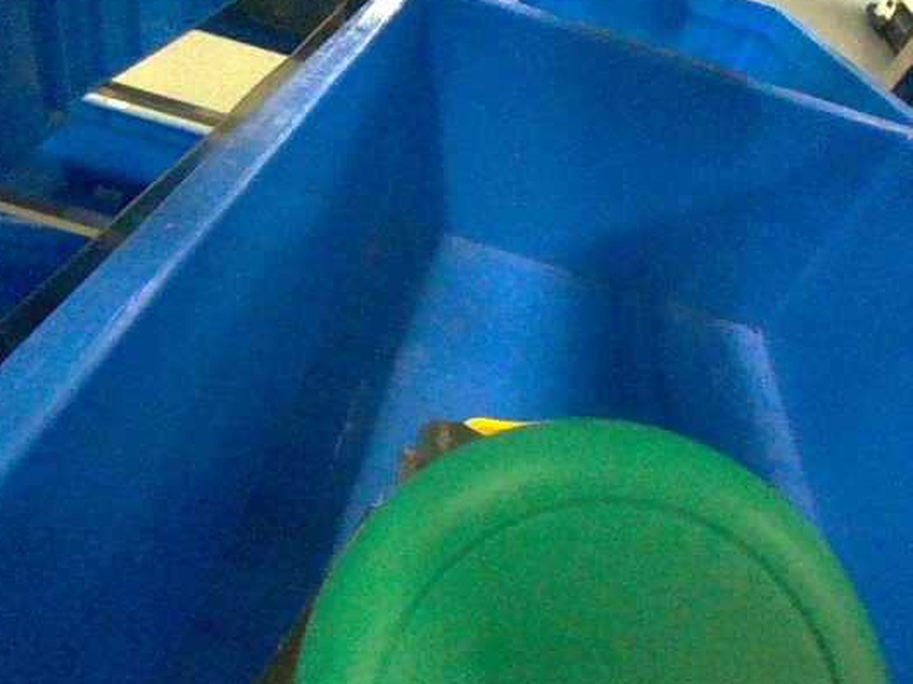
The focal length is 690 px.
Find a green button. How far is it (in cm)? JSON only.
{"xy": [599, 610], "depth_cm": 6.8}
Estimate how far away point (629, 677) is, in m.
0.066
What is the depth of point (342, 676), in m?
0.069
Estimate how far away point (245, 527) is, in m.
0.319
